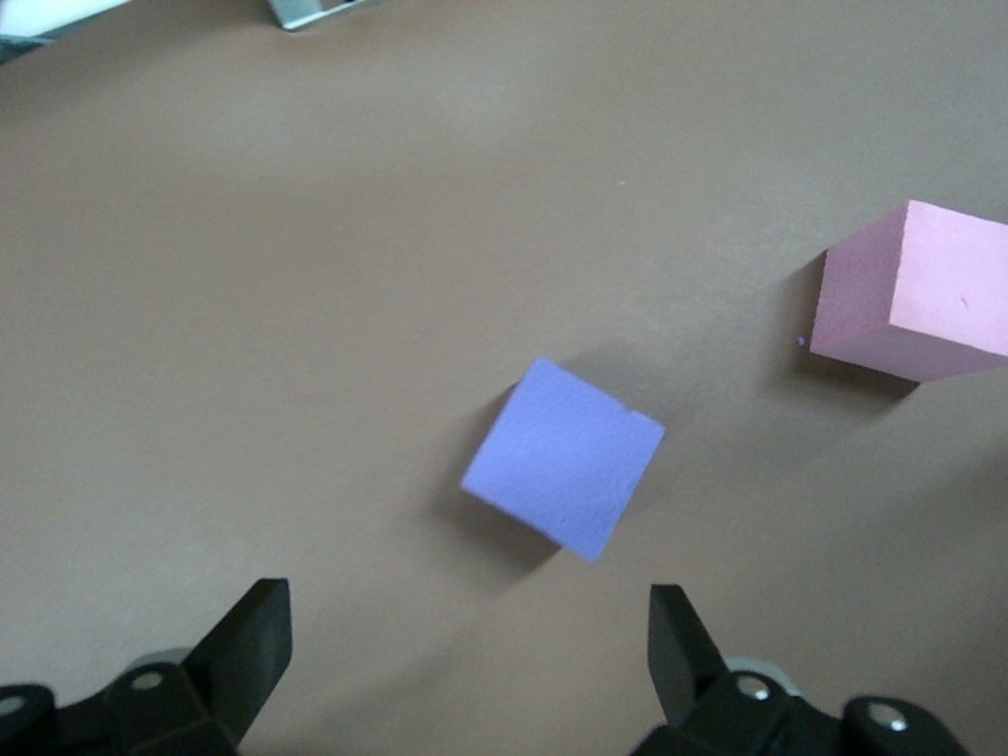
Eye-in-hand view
Planning a pinch grasp: is the purple block @ [561, 460] narrower than the 10 centimeters finger gap?
Yes
Work out how far the pink block @ [915, 287] is from the camera's viewpoint. A rough figure will do.
26 centimeters
Distance of the purple block @ [561, 460] from the lens? A rough figure will do.
24 centimeters
